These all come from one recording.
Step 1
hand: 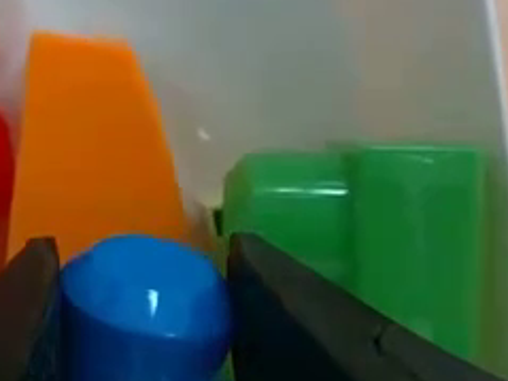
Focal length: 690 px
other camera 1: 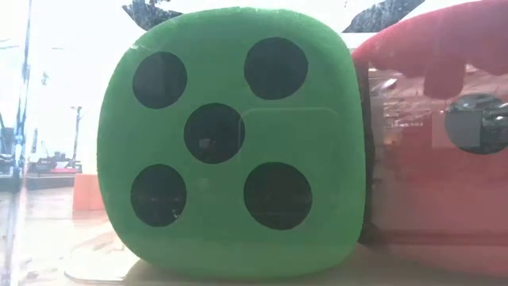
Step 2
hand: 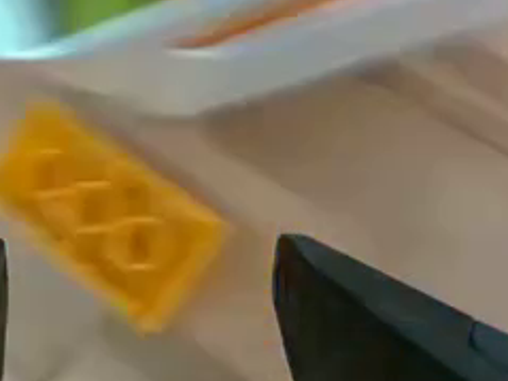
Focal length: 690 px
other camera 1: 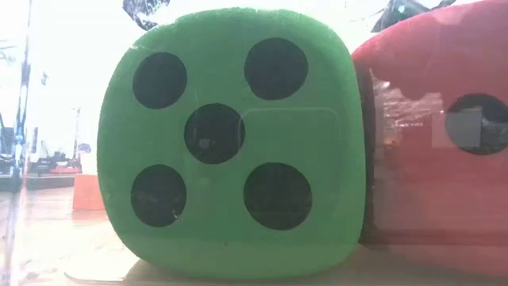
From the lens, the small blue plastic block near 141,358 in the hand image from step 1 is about 9.1 centimetres away.
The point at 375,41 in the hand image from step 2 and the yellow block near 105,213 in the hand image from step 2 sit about 7.6 centimetres from each other.
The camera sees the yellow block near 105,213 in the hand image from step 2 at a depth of 17.3 centimetres.
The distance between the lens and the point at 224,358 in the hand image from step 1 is 10.0 centimetres.
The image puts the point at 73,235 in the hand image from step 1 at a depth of 13.0 centimetres.
